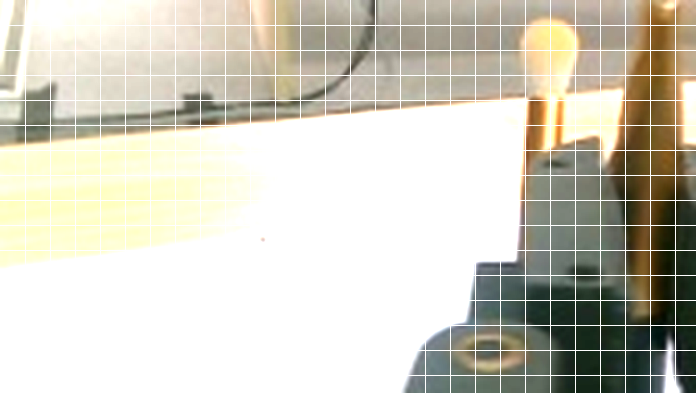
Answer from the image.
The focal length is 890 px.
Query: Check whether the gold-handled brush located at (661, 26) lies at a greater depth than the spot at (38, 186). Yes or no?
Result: no
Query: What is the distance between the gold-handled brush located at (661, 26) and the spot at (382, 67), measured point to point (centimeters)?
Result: roughly 172.3 cm
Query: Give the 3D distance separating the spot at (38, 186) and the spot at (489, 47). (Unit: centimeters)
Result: roughly 158.7 cm
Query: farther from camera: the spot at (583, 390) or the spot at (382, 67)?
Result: the spot at (382, 67)
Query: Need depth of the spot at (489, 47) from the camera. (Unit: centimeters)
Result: roughly 187.0 cm
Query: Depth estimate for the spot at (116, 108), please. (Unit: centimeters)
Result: roughly 169.4 cm
